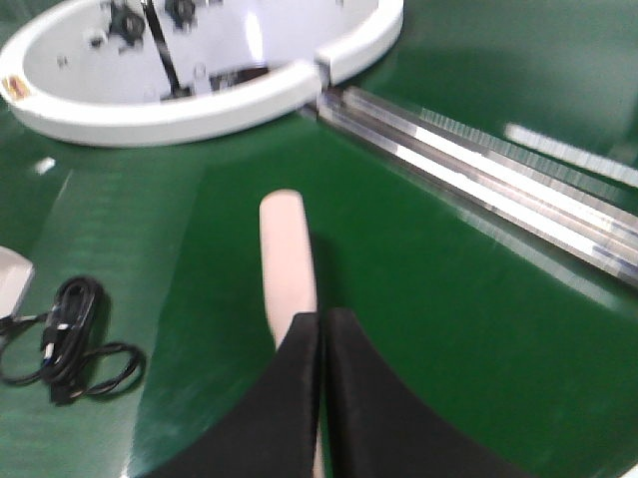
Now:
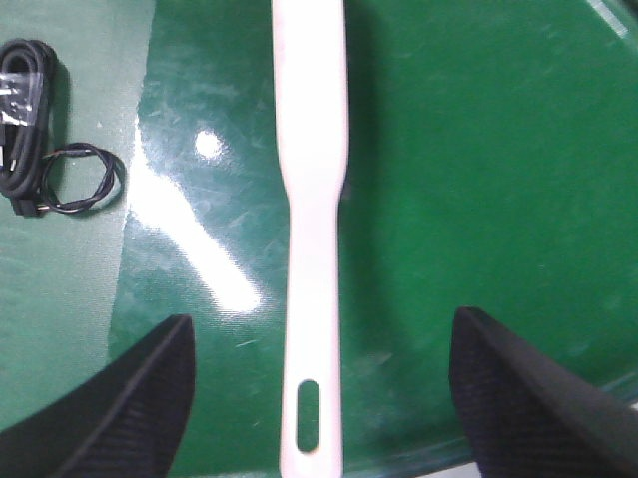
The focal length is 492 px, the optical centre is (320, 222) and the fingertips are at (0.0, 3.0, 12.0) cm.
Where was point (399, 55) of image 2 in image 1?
[352, 262]
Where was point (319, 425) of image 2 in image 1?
out of view
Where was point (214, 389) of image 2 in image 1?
out of view
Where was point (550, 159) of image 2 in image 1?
[475, 314]
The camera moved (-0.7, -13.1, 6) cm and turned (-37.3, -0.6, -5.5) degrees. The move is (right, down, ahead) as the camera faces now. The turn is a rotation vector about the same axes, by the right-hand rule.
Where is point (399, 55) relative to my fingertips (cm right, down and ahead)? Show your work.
Same point in image 1: (352, 262)
Lens distortion: small
Without the rotation = (352, 262) rotated by (37.3, 0.6, 5.5) degrees = (377, -89)
Disparity in y = -89 - 55 = -144 px
Pixels from centre = -89 - 222 = -311 px
Depth = (focal length * move down - pixels from centre * move ahead) / disparity = (492 * (-13.1) - (-311) * 6) / (-144) = (-6445.2 - (-1866)) / (-144) = -4579.2 / (-144) = 31.8 cm
Right of the camera = (x - centre x) * depth / focal length = (399 - 320) * 31.8 / 492 = 5.1 cm
Down from the camera = (y - centre y) * depth / focal length = (55 - 222) * 31.8 / 492 = -10.8 cm
Offset = (right, down, depth) - fingertips = (5.1, -10.8, 31.8) - (0.0, 3.0, 12.0) = (5.1, -13.8, 19.8) cm
Is that point where the fingertips would close? no
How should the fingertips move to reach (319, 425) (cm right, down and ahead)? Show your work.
Same point in image 1: out of view, so can't triangulate
Depth by eye ≈ 20.6 cm
Right of the camera = (x - centre x) * depth / focal length = (319 - 320) * 20.6 / 492 = 0.0 cm
Down from the camera = (y - centre y) * depth / focal length = (425 - 222) * 20.6 / 492 = 8.5 cm
Offset = (right, down, depth) - fingertips = (0.0, 8.5, 20.6) - (0.0, 3.0, 12.0) = (0.0, 5.5, 8.6) cm
Is that point where the fingertips would close? no
